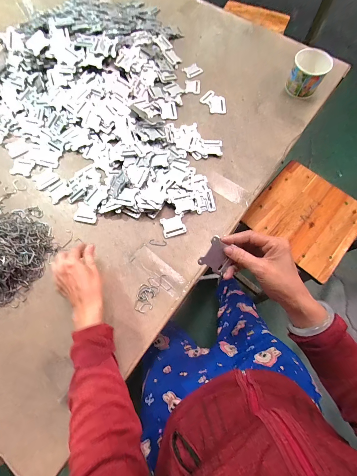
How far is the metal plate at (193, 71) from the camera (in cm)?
67.6
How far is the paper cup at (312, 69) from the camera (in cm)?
61.2
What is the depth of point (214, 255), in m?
0.33
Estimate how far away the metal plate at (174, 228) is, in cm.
50.9
